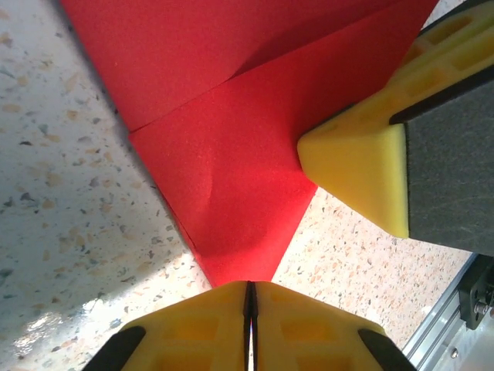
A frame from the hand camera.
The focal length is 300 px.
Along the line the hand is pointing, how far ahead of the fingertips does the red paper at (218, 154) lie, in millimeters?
27 mm.

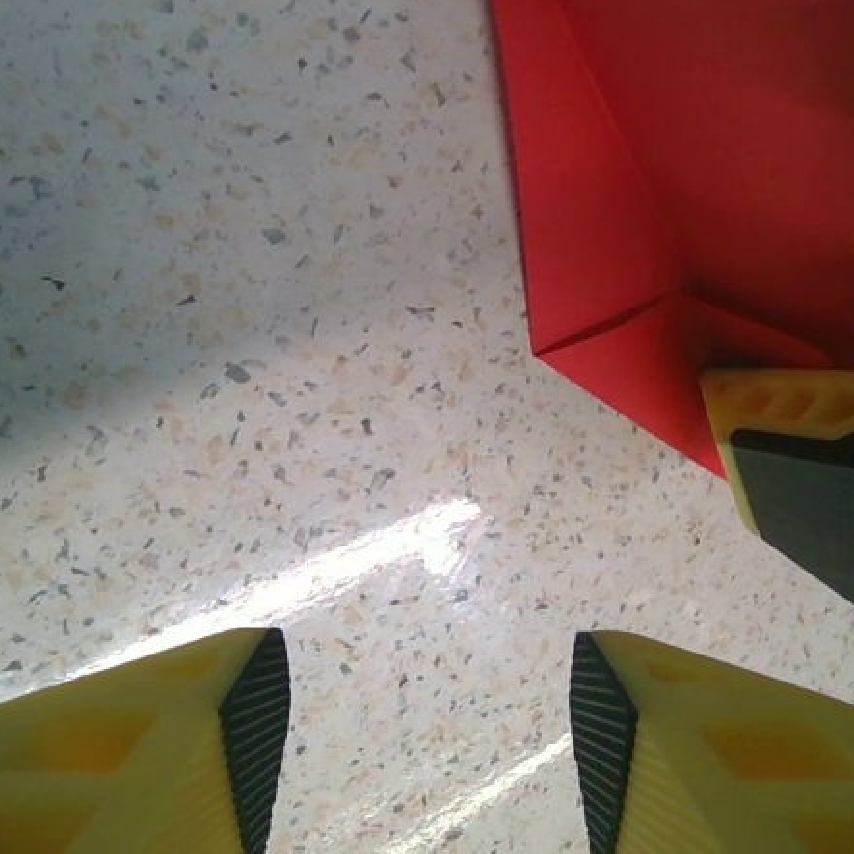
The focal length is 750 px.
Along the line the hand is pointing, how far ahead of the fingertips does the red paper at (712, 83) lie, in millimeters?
85 mm.

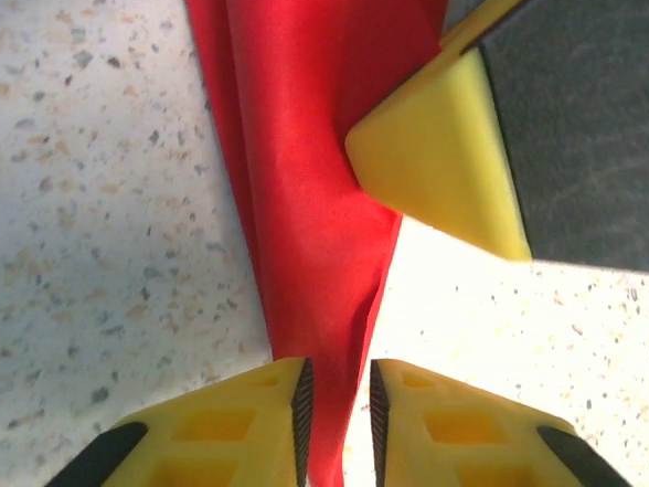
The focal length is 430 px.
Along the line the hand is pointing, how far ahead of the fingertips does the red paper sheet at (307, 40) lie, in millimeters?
34 mm.

